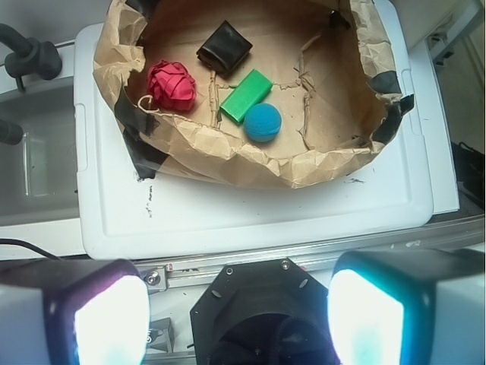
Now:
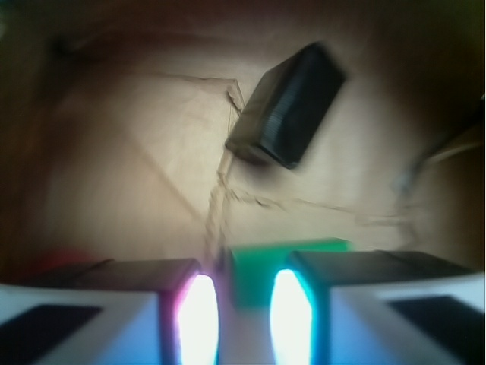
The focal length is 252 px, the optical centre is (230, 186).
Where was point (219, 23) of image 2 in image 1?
[192, 16]
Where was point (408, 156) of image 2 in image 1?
[293, 53]
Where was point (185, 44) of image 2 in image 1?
[180, 29]
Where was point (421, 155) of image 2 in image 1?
[300, 52]
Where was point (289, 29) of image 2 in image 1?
[223, 11]
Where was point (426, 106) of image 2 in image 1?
[298, 28]
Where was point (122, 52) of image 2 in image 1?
[154, 38]
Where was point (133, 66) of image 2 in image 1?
[160, 43]
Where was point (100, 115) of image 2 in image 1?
[150, 66]
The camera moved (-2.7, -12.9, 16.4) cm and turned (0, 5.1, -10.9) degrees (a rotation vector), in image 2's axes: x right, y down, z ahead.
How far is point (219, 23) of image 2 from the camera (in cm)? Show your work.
In image 1: (192, 16)
Lens distortion: too large to triangulate
Depth ~ 13.1 cm
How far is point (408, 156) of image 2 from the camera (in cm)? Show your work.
In image 1: (293, 53)
Lens distortion: too large to triangulate
Depth ~ 14.2 cm
